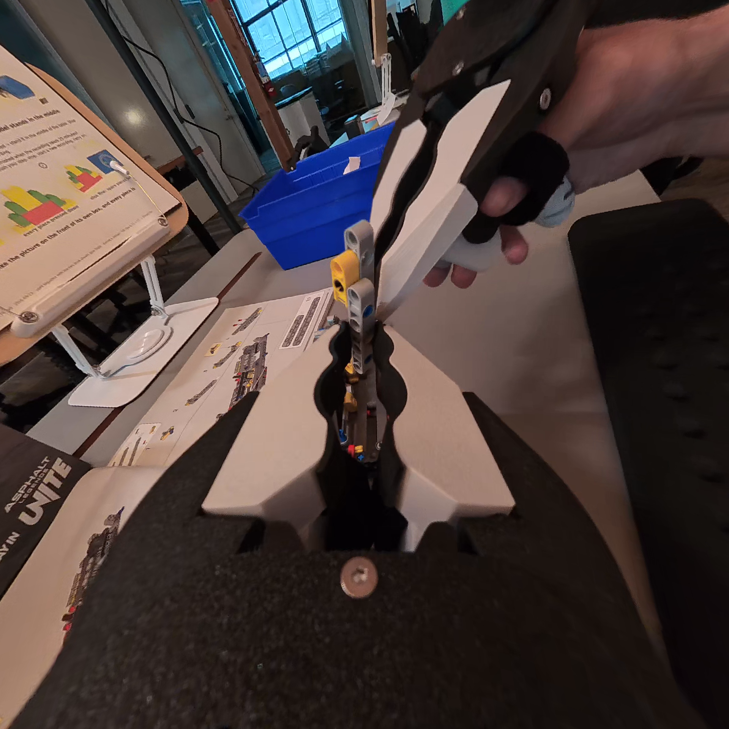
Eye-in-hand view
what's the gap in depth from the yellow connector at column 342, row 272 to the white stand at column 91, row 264 0.239 metres.
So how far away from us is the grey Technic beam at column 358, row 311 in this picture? 0.122 metres.
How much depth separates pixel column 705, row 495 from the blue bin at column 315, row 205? 0.284 metres.
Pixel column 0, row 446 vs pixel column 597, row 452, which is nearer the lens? Pixel column 597, row 452.
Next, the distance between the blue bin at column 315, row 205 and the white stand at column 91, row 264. 0.274 metres.
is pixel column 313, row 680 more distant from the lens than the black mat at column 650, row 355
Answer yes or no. No.
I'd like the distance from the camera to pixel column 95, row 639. 0.046 metres.
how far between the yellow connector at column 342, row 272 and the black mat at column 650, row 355 0.193 metres.
